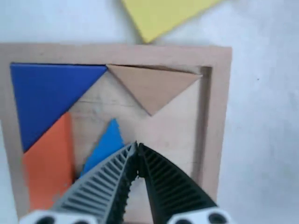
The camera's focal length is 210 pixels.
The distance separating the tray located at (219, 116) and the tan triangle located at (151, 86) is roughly 39 mm.
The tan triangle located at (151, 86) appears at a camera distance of 106 mm.
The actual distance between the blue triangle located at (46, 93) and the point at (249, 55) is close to 105 mm.
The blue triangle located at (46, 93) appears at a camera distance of 107 mm.
